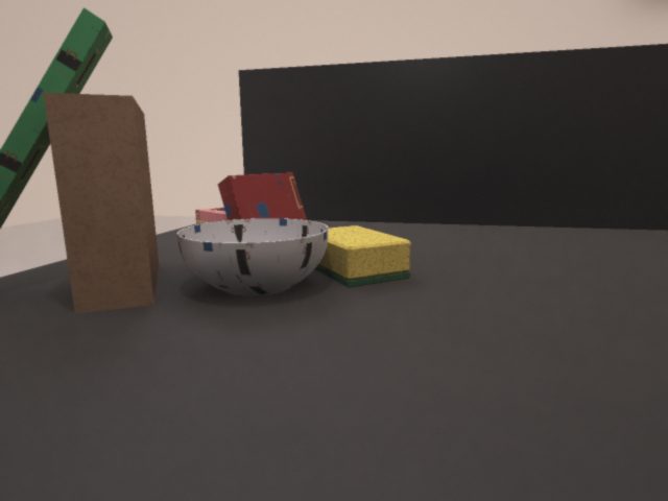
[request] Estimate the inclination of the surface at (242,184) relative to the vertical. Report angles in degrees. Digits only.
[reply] 23
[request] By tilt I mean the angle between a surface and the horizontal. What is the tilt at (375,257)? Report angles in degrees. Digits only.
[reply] 90
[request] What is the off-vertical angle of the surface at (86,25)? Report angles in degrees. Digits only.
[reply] 0
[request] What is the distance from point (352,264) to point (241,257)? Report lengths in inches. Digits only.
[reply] 4
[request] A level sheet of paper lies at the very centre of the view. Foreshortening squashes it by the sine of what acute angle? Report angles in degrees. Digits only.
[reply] 12
